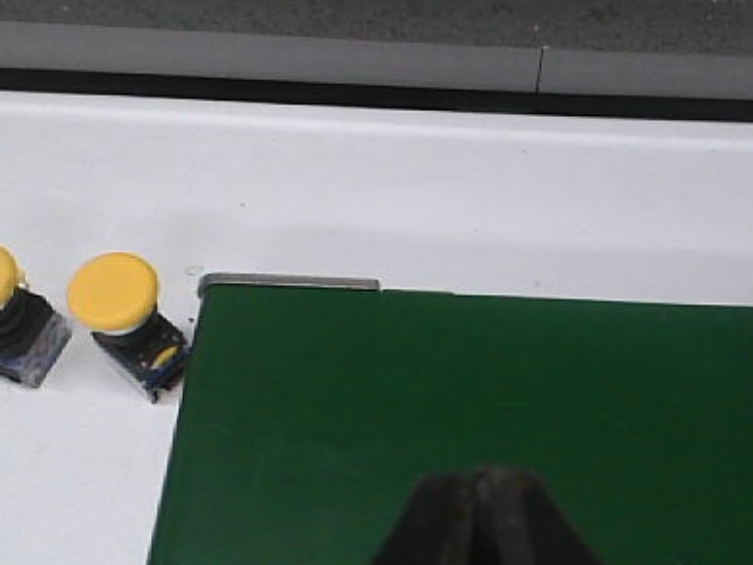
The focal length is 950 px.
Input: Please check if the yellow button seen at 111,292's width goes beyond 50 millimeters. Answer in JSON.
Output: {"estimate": false}
